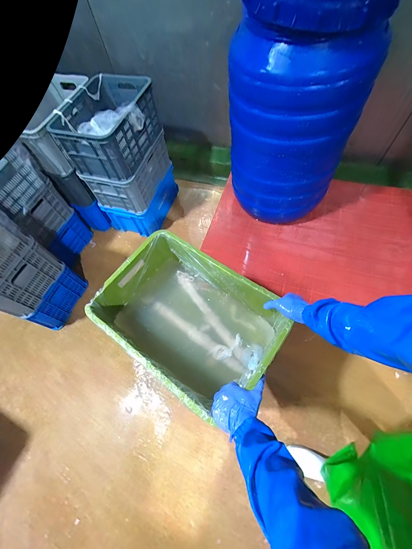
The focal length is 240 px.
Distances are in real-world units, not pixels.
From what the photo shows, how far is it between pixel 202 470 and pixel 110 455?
1.472 feet

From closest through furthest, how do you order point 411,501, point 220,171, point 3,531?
point 411,501
point 3,531
point 220,171

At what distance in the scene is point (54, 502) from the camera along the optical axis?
3.593ft

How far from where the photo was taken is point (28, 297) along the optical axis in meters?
1.218

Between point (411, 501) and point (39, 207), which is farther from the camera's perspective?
point (39, 207)

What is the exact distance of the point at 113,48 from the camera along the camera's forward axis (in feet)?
5.037

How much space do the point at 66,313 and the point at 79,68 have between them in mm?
1670

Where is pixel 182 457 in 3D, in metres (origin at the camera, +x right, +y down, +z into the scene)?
(-0.112, 0.863, 1.127)

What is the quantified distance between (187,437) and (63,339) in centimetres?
91.5

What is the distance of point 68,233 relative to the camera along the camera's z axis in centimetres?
160.9

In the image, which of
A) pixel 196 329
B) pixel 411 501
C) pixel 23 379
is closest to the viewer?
pixel 411 501

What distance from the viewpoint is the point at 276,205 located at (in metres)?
1.350

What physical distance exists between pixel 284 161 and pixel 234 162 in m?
0.349

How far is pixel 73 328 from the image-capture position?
57.96 inches

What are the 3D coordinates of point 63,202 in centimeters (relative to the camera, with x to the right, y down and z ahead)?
(-88.9, -45.0, 149.2)

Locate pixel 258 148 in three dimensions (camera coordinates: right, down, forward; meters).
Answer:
(0.238, -0.569, 1.081)

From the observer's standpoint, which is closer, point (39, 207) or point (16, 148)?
point (16, 148)

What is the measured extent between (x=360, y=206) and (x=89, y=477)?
2.096 meters

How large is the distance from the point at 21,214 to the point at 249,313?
1257 millimetres

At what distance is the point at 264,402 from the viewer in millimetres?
1189

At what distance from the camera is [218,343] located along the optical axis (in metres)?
0.816

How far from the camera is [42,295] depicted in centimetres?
128.7

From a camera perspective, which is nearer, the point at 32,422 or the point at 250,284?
the point at 250,284
